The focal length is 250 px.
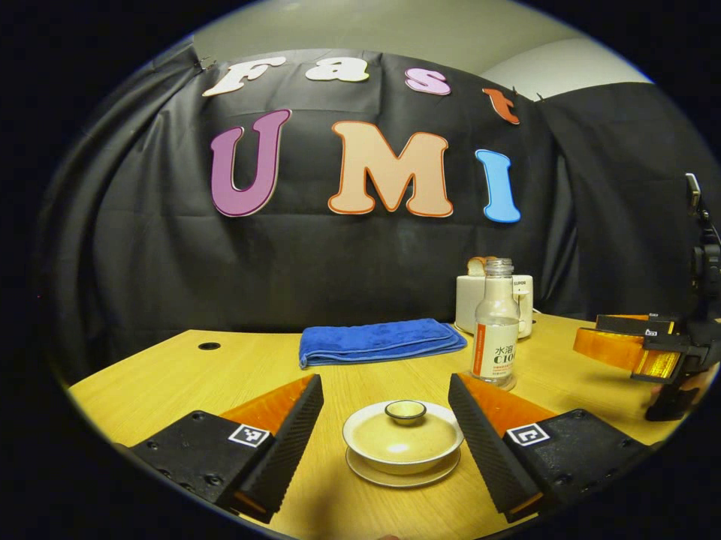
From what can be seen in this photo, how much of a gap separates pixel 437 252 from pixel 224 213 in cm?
60.3

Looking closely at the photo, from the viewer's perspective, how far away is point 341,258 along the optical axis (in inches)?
24.09

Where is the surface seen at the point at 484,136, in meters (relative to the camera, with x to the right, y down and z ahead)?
(0.418, -0.540, 0.634)

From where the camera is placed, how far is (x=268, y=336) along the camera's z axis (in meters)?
0.58

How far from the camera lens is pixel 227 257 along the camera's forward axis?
58.2cm

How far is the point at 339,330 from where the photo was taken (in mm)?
561

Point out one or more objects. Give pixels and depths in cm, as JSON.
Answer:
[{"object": "cream teacup", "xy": [403, 441], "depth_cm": 11.0}, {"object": "bottle", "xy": [496, 336], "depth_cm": 23.6}]

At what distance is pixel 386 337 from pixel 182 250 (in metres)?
0.61

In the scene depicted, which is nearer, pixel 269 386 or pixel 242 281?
pixel 269 386

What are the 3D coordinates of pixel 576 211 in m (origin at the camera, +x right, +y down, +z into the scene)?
(0.762, -0.247, 0.576)

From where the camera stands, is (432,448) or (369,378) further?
(369,378)

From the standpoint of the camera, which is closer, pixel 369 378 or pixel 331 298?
pixel 369 378

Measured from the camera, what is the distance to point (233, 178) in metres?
0.55

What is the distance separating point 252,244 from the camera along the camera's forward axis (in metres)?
0.59

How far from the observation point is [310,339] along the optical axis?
1.600 feet

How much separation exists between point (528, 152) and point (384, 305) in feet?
2.72

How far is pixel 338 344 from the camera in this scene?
18.37 inches

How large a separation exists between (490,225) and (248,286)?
2.367 ft
